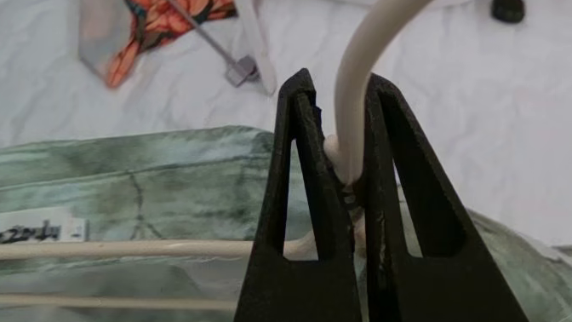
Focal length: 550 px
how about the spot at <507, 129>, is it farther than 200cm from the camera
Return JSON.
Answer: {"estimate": false}
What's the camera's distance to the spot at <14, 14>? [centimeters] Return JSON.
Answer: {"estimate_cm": 87.4}
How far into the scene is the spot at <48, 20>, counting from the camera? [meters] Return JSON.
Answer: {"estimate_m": 0.874}
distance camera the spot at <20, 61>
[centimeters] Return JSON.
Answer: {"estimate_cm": 84.0}
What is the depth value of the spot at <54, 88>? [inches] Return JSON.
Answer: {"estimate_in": 32.4}
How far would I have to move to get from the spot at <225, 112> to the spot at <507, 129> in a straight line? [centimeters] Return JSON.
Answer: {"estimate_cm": 42.9}
